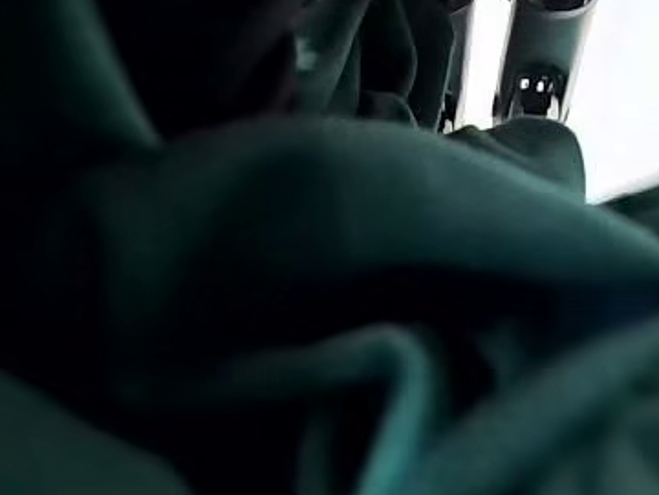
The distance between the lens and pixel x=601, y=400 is 59 mm.
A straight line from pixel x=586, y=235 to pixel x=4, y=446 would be 58 mm long.
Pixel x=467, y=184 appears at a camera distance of 59 mm.
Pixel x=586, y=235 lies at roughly 63 mm from the camera.
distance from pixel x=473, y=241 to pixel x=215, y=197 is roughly 27 mm
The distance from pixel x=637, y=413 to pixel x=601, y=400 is 4 mm.
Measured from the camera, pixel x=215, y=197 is 60 mm away.
